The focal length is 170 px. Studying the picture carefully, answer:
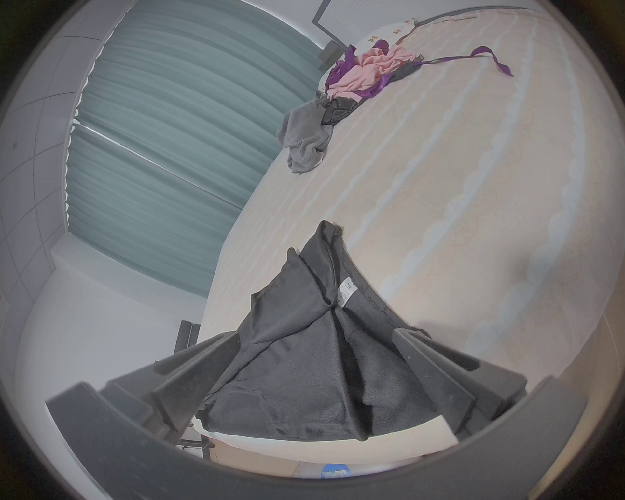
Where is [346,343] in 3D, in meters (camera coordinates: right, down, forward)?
(0.029, 0.078, 0.128)

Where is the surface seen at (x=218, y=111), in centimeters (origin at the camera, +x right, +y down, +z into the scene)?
(-78.8, -117.4, 106.0)

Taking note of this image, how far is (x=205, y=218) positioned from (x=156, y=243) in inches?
31.71

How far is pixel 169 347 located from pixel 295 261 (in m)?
2.570

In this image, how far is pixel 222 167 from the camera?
1.367 meters

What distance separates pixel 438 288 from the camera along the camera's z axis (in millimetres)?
101

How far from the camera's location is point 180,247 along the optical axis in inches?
68.60

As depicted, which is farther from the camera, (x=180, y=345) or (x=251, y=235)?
(x=180, y=345)

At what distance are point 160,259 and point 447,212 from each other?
2.661 m

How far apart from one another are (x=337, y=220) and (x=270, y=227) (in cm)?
27.7

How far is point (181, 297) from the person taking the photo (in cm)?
203.2

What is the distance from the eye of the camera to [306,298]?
0.611 ft

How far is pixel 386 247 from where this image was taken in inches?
5.94

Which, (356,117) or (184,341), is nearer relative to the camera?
(356,117)

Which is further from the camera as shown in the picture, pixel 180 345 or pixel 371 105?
pixel 180 345

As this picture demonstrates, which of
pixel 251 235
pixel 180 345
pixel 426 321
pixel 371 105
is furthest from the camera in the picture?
pixel 180 345

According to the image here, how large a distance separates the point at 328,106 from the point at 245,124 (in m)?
1.199

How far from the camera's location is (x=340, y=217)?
0.227m

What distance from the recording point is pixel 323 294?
17.1cm

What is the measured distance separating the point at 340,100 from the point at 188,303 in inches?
109.87

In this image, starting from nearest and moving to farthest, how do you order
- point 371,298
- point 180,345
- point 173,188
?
point 371,298, point 173,188, point 180,345

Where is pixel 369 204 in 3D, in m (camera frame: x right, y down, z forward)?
(0.069, -0.054, 0.191)

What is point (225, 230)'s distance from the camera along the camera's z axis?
1.765m
